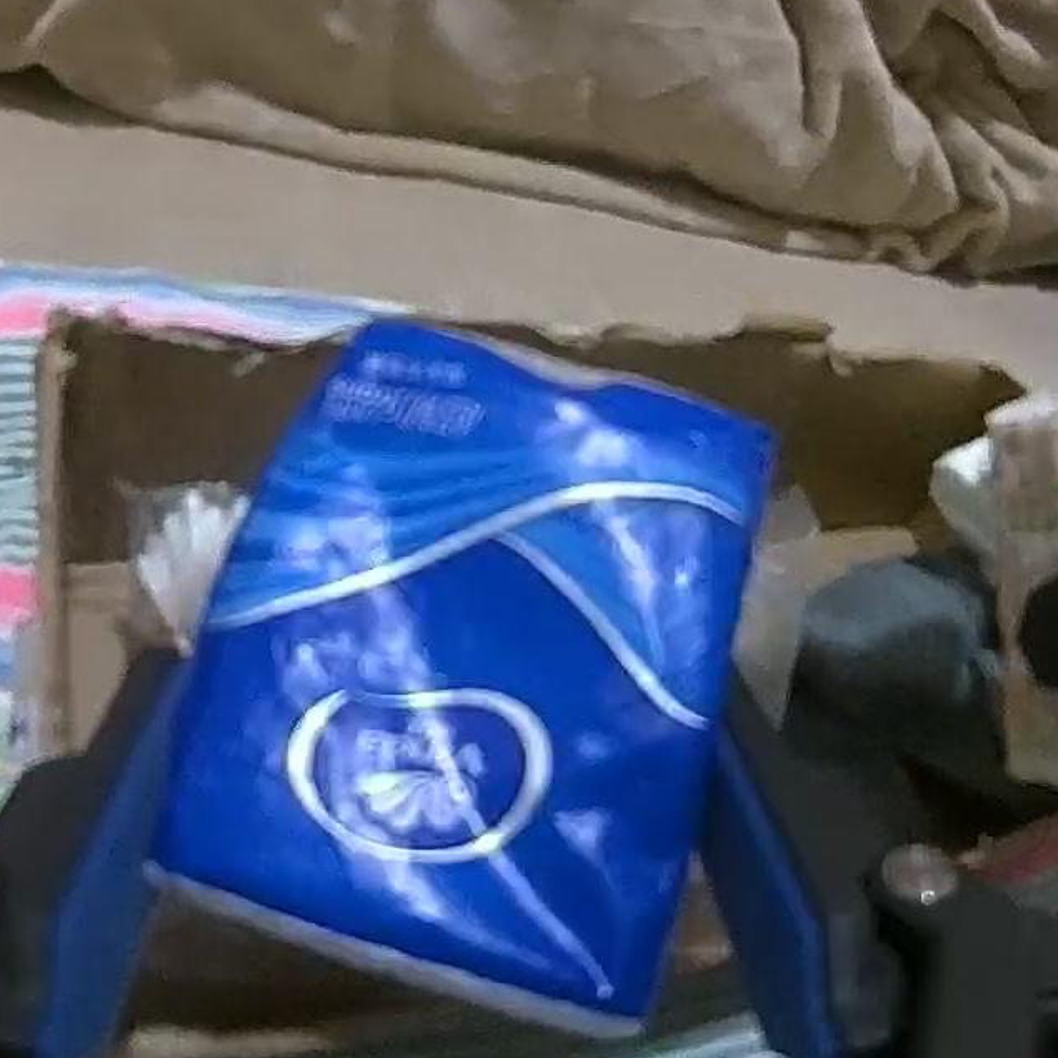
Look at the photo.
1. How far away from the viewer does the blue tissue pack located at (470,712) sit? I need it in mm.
100 mm.
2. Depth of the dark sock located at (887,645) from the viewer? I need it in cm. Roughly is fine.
20 cm.
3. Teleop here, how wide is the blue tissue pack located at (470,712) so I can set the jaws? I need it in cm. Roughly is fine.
6 cm.
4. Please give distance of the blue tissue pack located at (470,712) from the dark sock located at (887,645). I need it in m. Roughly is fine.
0.14 m.
